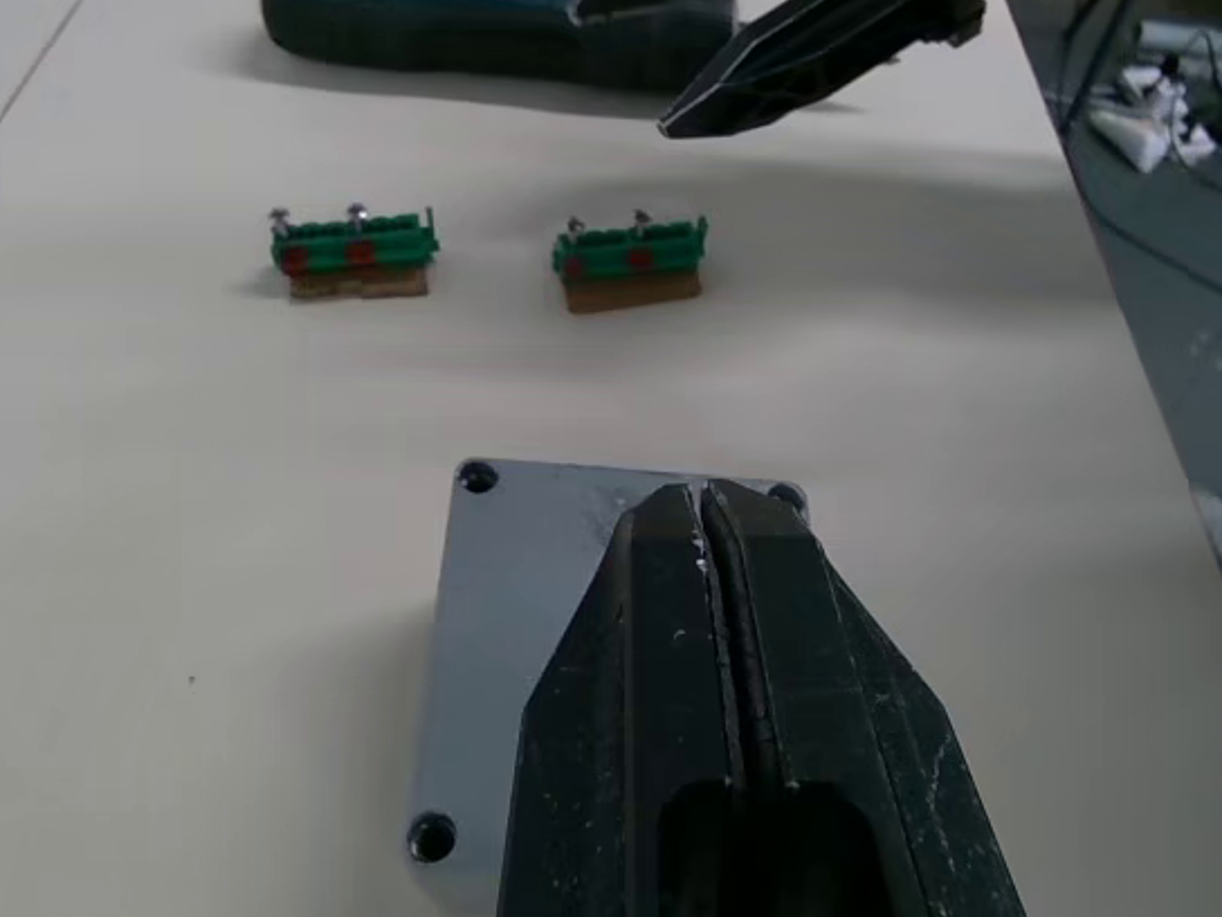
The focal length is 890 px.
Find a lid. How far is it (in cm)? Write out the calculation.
Location: (549, 580)
Edges: (407, 824), (584, 465)
Size in the image = √((584 − 407)² + (824 − 465)²) = 400 px
Real size ≈ 7.1 cm
Distance = focal length × real size ÷ size in the image = 890 × 7.1 ÷ 400 = 15.8 cm
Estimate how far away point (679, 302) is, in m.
0.28
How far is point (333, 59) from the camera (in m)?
0.33
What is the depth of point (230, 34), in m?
0.34
